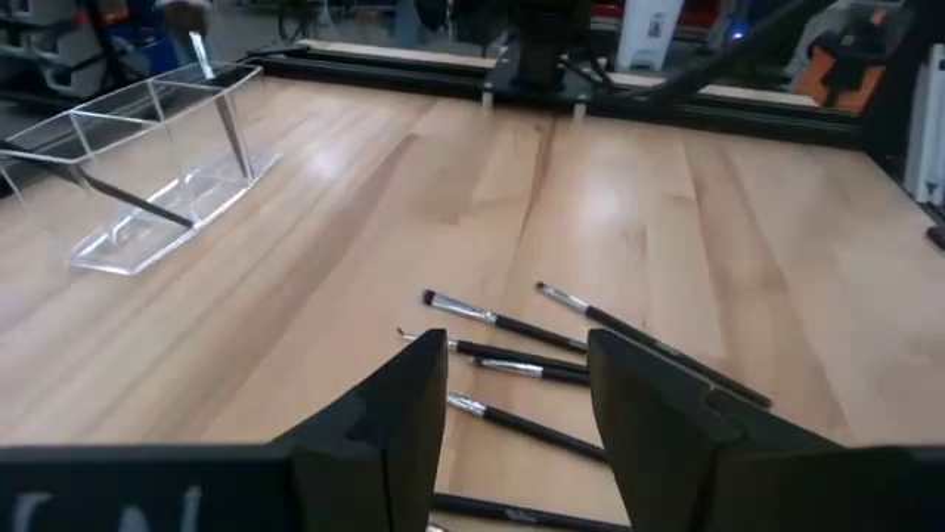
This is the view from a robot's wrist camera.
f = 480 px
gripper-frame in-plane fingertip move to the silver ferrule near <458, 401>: left: 19 millimeters; down: 82 millimeters
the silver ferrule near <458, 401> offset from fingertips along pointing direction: 98 millimeters
